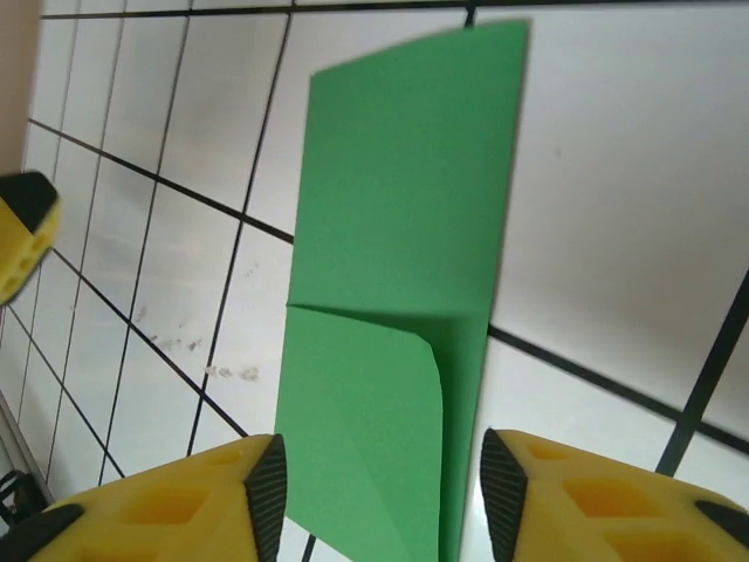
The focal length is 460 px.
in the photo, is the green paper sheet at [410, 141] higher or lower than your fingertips In the photo, the green paper sheet at [410, 141] appears higher than the fingertips.
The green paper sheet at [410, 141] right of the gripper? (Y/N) Y.
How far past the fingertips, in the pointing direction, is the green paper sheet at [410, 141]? The green paper sheet at [410, 141]: 10.7 cm.
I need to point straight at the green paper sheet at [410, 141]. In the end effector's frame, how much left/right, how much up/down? Go 1.1 cm right and 4.4 cm up.
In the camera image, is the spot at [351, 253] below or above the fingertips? In the camera image, the spot at [351, 253] is above the fingertips.
